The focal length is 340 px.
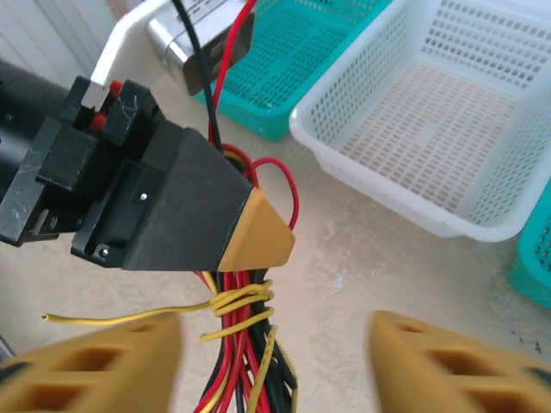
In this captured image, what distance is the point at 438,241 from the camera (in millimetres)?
421

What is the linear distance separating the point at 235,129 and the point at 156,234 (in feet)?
1.39

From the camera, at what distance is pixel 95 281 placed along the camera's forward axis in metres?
0.44

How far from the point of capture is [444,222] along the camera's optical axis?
0.32m

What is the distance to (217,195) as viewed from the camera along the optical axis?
0.431 ft

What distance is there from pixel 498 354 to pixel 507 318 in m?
0.39

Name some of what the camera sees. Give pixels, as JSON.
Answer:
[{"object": "cables", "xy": [238, 310]}]

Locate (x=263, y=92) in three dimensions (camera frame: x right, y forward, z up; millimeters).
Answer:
(-16, 557, 184)

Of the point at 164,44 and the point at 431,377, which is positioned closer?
the point at 431,377

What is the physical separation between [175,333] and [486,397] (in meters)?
0.07

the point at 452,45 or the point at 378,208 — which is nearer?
the point at 378,208

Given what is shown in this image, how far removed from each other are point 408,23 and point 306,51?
0.17 meters

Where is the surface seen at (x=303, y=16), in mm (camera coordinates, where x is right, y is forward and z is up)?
(57, 637, 355)

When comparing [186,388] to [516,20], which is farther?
[516,20]

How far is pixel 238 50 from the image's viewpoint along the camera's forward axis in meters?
0.17

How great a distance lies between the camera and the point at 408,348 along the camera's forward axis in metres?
0.07

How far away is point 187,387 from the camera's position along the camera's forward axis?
0.37m

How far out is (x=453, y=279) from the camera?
1.310 ft
